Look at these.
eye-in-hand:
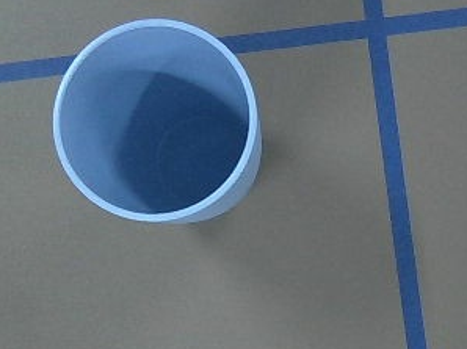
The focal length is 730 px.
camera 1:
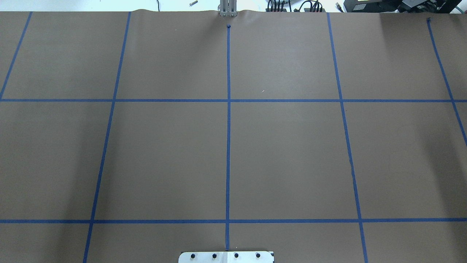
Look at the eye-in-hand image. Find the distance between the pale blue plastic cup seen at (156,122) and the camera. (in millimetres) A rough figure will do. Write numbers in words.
three hundred eighty millimetres
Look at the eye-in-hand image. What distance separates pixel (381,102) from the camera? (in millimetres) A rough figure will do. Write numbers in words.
three hundred eighty-eight millimetres
